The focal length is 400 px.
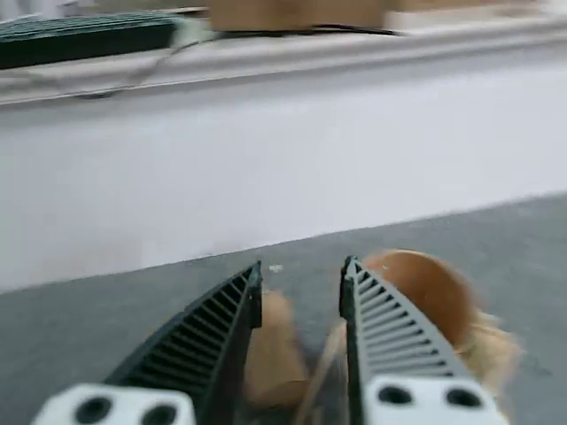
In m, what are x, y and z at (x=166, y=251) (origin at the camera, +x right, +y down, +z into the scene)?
(-0.150, 0.050, 0.515)

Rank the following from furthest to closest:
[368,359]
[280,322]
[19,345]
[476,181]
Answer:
[476,181] → [19,345] → [280,322] → [368,359]

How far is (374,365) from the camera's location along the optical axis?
8.3cm

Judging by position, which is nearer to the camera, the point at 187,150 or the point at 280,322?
the point at 280,322

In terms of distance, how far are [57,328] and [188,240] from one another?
0.174 meters

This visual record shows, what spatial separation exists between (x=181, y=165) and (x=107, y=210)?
10.2cm

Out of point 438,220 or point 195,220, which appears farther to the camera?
point 438,220

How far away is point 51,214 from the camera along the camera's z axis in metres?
0.451

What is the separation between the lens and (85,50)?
13.74 inches

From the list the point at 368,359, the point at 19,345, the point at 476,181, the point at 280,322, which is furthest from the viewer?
the point at 476,181

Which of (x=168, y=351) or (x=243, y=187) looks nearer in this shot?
(x=168, y=351)

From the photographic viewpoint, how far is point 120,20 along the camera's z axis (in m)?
0.363

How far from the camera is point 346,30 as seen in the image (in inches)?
15.25

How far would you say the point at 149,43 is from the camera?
14.28 inches

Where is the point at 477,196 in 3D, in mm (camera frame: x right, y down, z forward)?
(280, -23, 578)

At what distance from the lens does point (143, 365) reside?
0.086 m

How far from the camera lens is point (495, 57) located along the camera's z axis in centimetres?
46.5

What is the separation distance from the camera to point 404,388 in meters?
0.075

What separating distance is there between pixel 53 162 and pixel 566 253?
607 millimetres

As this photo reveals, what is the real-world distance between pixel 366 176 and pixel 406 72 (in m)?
0.133

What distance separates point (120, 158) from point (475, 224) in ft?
1.521

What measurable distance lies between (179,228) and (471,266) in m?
0.364

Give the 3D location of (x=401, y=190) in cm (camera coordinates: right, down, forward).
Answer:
(16.0, -2.8, 54.3)
